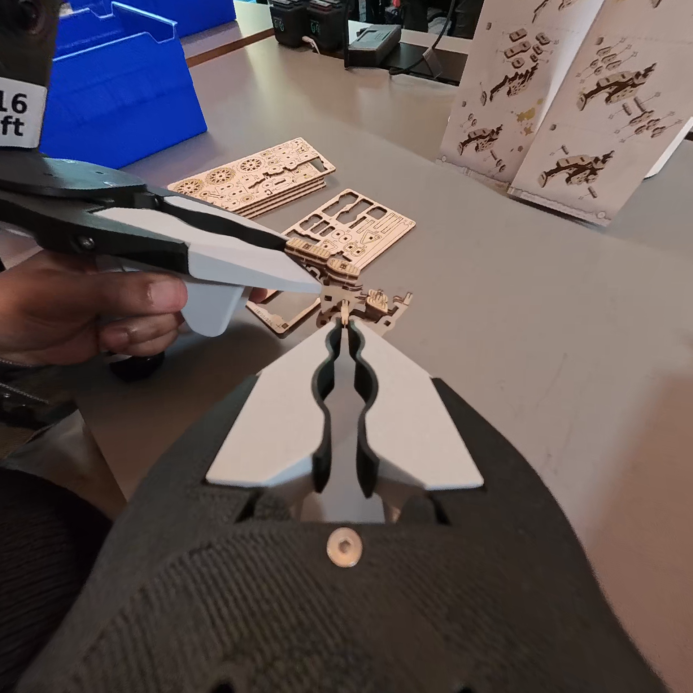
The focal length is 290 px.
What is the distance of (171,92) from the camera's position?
35.2 centimetres

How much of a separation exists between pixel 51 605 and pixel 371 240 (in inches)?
12.60

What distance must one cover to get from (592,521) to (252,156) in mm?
430

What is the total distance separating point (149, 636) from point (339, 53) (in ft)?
2.467

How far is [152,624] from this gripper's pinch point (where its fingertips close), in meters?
0.127

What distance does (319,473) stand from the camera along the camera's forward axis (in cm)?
7.2

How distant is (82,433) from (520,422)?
0.384 meters

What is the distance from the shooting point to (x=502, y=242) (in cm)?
25.1

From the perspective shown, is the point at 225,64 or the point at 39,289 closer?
the point at 39,289

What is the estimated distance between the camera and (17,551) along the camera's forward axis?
170 millimetres

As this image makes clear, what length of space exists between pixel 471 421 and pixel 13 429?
124.9 centimetres

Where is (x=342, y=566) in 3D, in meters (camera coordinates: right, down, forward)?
(-0.001, 0.036, 0.048)

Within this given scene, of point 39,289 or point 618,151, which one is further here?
point 618,151

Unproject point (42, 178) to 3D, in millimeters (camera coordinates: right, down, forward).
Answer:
(-132, -73, 126)

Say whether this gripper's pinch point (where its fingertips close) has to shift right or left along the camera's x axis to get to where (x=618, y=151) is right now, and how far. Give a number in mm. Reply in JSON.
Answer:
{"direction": "right", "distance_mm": 208}

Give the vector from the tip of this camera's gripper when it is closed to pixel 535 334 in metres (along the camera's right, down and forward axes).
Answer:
(0.132, 0.006, 0.050)

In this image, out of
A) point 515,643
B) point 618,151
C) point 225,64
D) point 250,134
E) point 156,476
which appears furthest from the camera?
point 225,64

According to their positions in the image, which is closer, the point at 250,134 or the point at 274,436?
the point at 274,436

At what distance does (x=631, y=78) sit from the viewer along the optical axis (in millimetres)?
206

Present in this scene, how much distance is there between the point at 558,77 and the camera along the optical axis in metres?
0.229

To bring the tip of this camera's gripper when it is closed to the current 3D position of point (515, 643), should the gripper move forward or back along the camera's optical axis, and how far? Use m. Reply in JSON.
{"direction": "back", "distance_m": 0.112}

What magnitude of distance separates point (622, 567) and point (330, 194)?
346 millimetres

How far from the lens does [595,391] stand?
0.179 metres

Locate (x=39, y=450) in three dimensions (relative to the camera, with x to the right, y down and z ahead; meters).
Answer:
(-0.297, 0.101, 0.281)

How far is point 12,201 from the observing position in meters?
0.111

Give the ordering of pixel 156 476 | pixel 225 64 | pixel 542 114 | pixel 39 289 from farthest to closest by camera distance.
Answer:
pixel 225 64 > pixel 542 114 > pixel 39 289 > pixel 156 476

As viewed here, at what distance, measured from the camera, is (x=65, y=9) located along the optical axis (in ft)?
2.012
